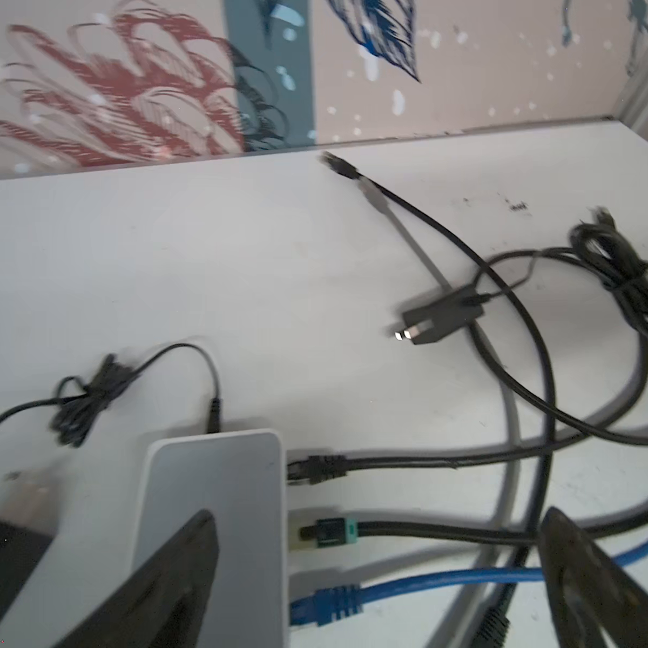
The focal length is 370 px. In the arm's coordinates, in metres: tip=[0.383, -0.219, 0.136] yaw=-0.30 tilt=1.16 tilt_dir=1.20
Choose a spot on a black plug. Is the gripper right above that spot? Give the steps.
Black plug: pixel (429, 322)
Where the gripper would land: (337, 580)
Offset right in the image ≈ 0.065 m
Offset up in the image ≈ 0.161 m
Image right, in the arm's axes = (cos(yaw), sin(yaw)) = (cos(-0.30), sin(-0.30)) = (0.955, -0.296)
Image up, in the arm's axes = (-sin(yaw), cos(yaw)) = (0.296, 0.955)
Move = offset right × image right + offset up × image up = 0.065 × (0.955, -0.296) + 0.161 × (0.296, 0.955) = (0.110, 0.135) m
New position = tip + move = (0.383, -0.219) + (0.110, 0.135) = (0.493, -0.084) m
Length of the move = √(0.110² + 0.135²) = 0.174 m
Lined up (within 0.02 m)? 0.174 ≥ 0.02, so no
